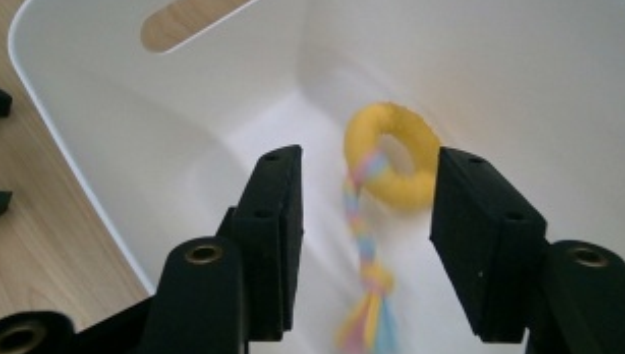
[request] So how far away from us is the point at [210, 137] in this picture?
[reply] 0.294 m.
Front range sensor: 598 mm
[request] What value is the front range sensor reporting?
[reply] 598 mm
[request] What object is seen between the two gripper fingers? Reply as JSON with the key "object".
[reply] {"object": "yellow ring with a braided rope tail"}
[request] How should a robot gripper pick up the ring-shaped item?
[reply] Gently pinch the ring's rim
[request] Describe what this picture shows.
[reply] A black two-fingered gripper reaches into a white plastic container holding a yellow ring with a multicoloured braided tail, with a wood-look surface underneath.
[request] What's the z-distance of the white bin at [556, 68] from the camera?
[reply] 0.186 m.
